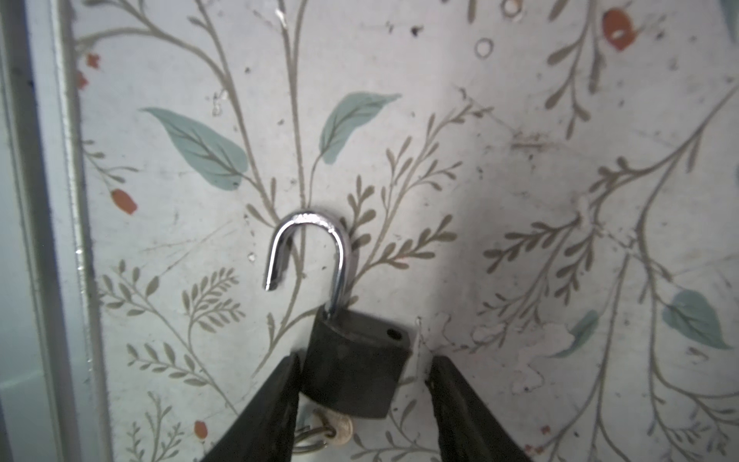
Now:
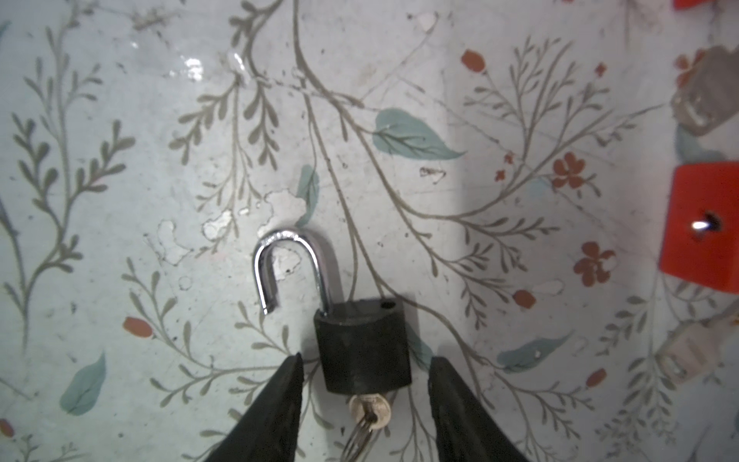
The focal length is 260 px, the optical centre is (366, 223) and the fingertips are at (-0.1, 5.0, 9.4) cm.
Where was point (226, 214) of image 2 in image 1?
[501, 325]
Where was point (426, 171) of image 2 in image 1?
[693, 351]
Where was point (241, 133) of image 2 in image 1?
[553, 265]
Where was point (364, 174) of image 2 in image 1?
[638, 335]
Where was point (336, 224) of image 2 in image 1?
[590, 366]
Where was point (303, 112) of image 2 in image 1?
[617, 267]
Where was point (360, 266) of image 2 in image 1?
[590, 405]
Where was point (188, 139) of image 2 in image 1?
[504, 253]
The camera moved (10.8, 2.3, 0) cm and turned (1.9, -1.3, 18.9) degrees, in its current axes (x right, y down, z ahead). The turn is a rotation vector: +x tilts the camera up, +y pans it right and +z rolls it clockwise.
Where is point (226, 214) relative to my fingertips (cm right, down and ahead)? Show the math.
Same point in image 1: (501, 325)
Lens distortion: small
Corrected for the turn = (501, 325) rotated by (-1.9, 1.3, -18.9) degrees = (538, 285)
Disparity in x = 538 - 226 = 312 px
Pixels from centre = 538 - 366 = 172 px
Depth = (focal length * move right - pixels from centre * move ahead) / disparity = (260 * 10.8 - 172 * 0) / 312 = (2808 - 0) / 312 = 2808 / 312 = 9.0 cm
Right of the camera = (x - centre x) * depth / focal length = (226 - 366) * 9.0 / 260 = -4.8 cm
Down from the camera = (y - centre y) * depth / focal length = (214 - 223) * 9.0 / 260 = -0.3 cm
Offset = (right, down, depth) - fingertips = (-4.8, -0.3, 9.0) - (-0.1, 5.0, 9.4) = (-4.7, -5.3, -0.4) cm
Between the fingers? no
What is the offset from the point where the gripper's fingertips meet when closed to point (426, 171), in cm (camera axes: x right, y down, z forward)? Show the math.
Same point in image 1: (693, 351)
Lens distortion: small
Corrected for the turn = (693, 351) rotated by (-1.9, 1.3, -18.9) degrees = (739, 246)
Disparity in x = 739 - 426 = 313 px
Pixels from centre = 739 - 366 = 373 px
Depth = (focal length * move right - pixels from centre * move ahead) / disparity = (260 * 10.8 - 373 * 0) / 313 = (2808 - 0) / 313 = 2808 / 313 = 9.0 cm
Right of the camera = (x - centre x) * depth / focal length = (426 - 366) * 9.0 / 260 = 2.1 cm
Down from the camera = (y - centre y) * depth / focal length = (171 - 223) * 9.0 / 260 = -1.8 cm
Offset = (right, down, depth) - fingertips = (2.1, -1.8, 9.0) - (-0.1, 5.0, 9.4) = (2.2, -6.8, -0.4) cm
Between the fingers? no
